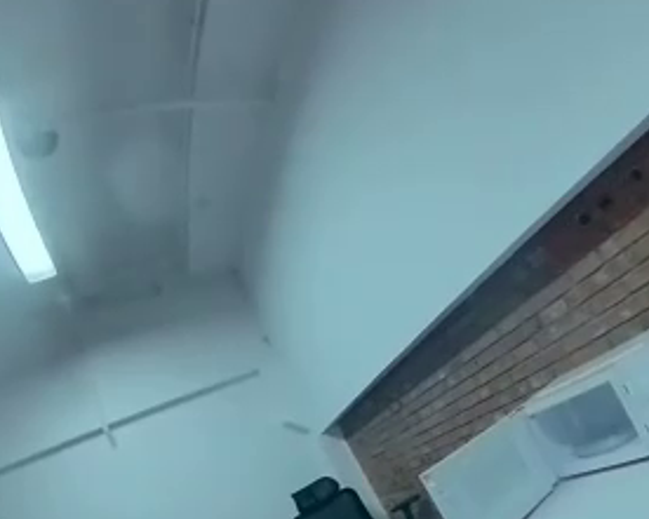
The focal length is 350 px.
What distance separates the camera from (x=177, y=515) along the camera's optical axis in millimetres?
1952

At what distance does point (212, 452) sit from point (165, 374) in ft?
2.338

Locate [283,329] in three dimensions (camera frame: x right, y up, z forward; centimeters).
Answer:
(-32.0, -52.0, 270.2)

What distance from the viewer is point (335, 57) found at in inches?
63.08

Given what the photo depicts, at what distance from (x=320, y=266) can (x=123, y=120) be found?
1.385 metres

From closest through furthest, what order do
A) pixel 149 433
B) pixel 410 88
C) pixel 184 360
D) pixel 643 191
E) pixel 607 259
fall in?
pixel 643 191
pixel 607 259
pixel 410 88
pixel 149 433
pixel 184 360

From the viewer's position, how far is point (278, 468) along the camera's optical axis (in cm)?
231.2

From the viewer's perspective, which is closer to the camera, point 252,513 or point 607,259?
point 607,259

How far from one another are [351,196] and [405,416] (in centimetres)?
119.0

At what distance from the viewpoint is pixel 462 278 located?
45.78 inches

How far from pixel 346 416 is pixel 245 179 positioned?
72.51 inches

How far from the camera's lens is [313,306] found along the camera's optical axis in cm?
215.9

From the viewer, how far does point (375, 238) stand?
60.97 inches

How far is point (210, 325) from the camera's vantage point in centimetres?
298.5

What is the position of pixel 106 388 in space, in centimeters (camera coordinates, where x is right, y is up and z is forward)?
(-167.1, -85.2, 244.4)

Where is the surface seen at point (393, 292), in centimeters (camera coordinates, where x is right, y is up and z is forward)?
(28.9, -13.2, 149.1)

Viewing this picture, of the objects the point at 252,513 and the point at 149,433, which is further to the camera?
the point at 149,433

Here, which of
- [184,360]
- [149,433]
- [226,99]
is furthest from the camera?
[184,360]

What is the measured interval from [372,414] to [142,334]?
1961mm

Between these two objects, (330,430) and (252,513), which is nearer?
(252,513)

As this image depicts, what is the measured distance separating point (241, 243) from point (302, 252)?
1.126 m

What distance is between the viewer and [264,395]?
8.807 ft

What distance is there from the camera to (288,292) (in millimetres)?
2465
